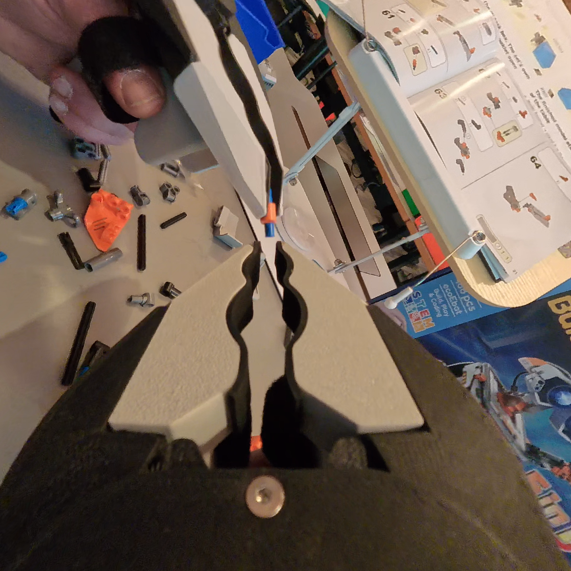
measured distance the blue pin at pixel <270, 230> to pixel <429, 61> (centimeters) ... 25.3
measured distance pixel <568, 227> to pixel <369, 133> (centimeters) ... 190.2
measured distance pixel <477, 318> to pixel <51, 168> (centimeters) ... 41.1
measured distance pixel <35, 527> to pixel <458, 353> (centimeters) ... 39.3
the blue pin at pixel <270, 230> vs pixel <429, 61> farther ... pixel <429, 61>
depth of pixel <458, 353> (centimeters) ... 36.7
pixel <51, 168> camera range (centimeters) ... 19.7
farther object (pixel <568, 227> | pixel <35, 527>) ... pixel <568, 227>
